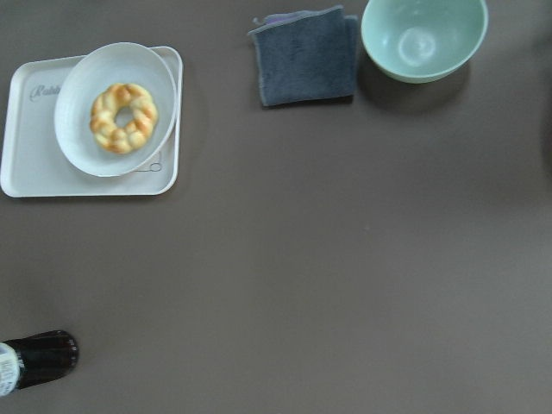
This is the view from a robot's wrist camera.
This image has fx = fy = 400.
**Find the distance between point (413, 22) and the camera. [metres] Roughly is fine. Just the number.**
0.50

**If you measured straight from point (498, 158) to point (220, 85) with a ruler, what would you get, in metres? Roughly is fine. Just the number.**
0.37

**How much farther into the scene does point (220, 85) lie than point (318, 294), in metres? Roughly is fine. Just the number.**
0.08

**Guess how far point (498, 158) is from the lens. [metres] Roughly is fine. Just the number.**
0.47

